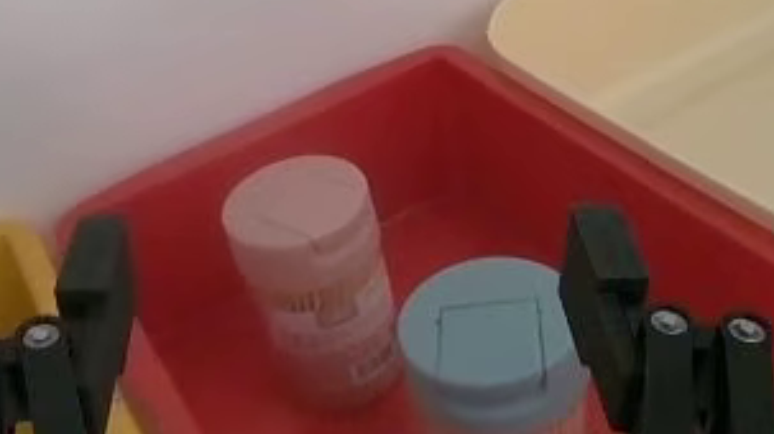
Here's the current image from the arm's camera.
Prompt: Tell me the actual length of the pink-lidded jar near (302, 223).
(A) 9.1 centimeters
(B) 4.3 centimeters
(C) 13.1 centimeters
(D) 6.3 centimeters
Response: A

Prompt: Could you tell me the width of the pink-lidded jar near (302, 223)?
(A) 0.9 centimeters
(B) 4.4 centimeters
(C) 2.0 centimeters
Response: B

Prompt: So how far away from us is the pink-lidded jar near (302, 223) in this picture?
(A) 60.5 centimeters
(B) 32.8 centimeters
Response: B

